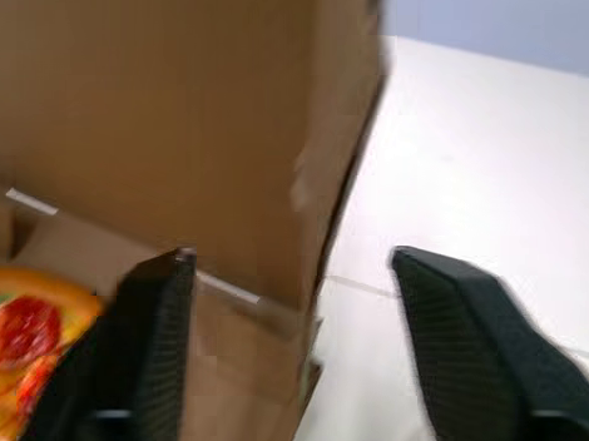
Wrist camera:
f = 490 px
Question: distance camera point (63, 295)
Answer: Approx. 0.227 metres

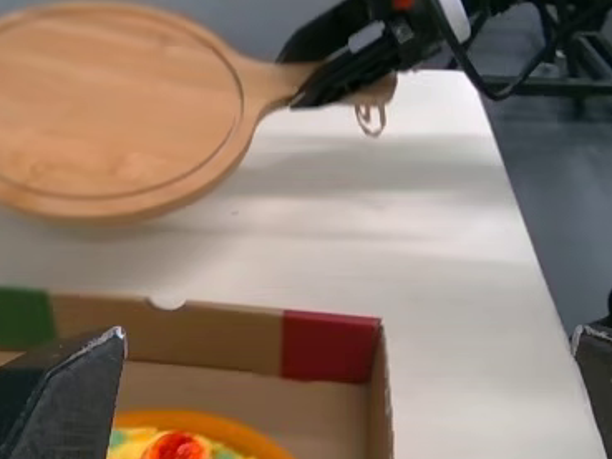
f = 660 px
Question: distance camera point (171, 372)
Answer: Approx. 0.325 metres

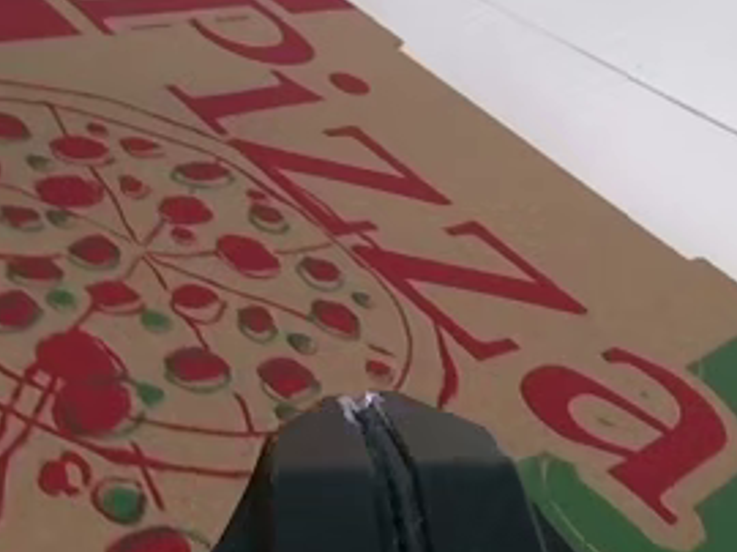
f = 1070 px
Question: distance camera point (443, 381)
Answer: Approx. 0.158 metres

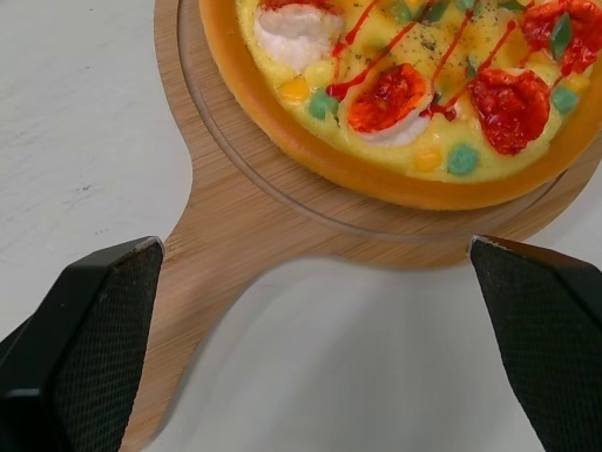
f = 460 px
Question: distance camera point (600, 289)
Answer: Approx. 0.072 metres

